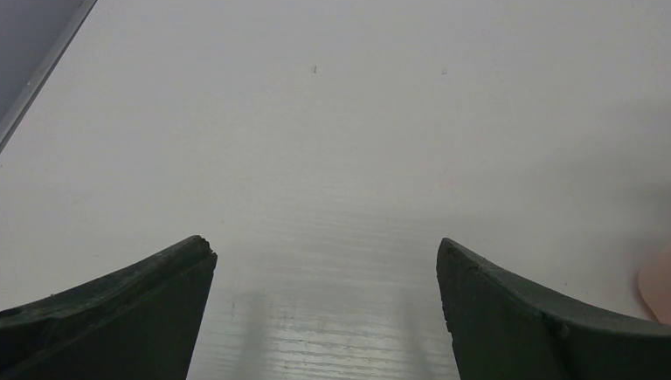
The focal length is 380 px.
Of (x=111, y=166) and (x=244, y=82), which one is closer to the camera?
(x=111, y=166)

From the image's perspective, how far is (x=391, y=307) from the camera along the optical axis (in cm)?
18.9

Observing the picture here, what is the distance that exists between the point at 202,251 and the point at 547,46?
283 millimetres

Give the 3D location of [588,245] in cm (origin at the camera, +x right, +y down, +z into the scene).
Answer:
(13.7, 3.0, 20.3)

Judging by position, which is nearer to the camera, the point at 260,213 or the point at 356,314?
the point at 356,314

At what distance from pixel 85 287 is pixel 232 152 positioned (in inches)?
6.15

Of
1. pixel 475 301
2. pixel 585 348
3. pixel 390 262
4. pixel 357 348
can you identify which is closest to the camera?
pixel 585 348

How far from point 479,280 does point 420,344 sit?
3.45 inches

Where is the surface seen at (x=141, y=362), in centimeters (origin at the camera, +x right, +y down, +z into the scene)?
(-4.8, 4.2, 9.1)

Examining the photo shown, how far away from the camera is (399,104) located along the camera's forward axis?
25.6 cm

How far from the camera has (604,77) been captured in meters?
0.265

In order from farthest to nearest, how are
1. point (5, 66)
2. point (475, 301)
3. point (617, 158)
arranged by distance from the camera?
point (5, 66) → point (617, 158) → point (475, 301)

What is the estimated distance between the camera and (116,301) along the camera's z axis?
8.1 centimetres

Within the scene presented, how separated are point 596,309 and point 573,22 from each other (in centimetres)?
29.3

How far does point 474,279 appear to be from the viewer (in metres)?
0.111

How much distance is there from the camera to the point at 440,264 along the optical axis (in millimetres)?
144

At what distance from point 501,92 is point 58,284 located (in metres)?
0.292

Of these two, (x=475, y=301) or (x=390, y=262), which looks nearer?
(x=475, y=301)

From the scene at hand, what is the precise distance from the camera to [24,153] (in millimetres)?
241

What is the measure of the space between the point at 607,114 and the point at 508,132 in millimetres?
70

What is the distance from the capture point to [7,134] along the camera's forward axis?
0.253 metres

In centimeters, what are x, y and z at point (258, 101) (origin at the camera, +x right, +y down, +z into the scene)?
(-5.3, -6.0, 26.0)

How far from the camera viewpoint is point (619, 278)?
0.636 feet
